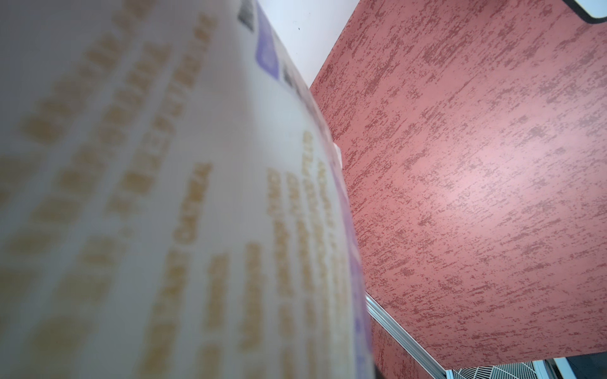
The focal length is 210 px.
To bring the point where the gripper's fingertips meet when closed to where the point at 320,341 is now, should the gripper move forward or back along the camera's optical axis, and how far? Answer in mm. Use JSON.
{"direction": "back", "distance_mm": 49}

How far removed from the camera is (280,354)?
0.132ft

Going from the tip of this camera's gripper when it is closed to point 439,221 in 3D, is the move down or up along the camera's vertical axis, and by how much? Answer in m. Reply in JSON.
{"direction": "down", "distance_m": 0.041}

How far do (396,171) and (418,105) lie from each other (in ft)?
0.530

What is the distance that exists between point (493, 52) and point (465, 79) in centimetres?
5.4

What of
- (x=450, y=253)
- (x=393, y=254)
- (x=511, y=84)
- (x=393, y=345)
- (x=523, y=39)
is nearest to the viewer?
(x=523, y=39)

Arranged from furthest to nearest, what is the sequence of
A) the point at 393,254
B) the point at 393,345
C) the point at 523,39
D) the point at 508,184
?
the point at 393,345
the point at 393,254
the point at 508,184
the point at 523,39

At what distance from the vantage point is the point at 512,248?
515 mm

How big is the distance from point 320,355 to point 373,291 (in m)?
0.841

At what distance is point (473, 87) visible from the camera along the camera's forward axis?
44.2 cm

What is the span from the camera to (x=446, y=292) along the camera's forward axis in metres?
0.641

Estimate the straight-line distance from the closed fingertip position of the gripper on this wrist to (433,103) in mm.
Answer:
540

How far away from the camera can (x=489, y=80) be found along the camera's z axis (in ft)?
1.397

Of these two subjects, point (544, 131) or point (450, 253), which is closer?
point (544, 131)

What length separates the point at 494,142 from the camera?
45.8 cm

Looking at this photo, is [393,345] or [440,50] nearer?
[440,50]

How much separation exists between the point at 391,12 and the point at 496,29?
0.647ft

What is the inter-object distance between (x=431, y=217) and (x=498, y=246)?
158 mm

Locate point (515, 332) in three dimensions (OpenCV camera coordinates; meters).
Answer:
(0.598, 0.380, 0.591)

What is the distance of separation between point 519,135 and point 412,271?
0.429m

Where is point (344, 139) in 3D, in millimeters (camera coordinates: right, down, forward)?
(128, -125, 614)

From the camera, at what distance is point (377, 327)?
76.6 cm

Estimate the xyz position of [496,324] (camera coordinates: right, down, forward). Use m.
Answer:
(0.561, 0.369, 0.606)

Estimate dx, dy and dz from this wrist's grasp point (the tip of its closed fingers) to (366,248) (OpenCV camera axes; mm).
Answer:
(225, 147, 624)

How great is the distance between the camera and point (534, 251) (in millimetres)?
497

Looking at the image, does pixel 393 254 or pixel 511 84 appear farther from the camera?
pixel 393 254

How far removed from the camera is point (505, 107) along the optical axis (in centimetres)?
43.0
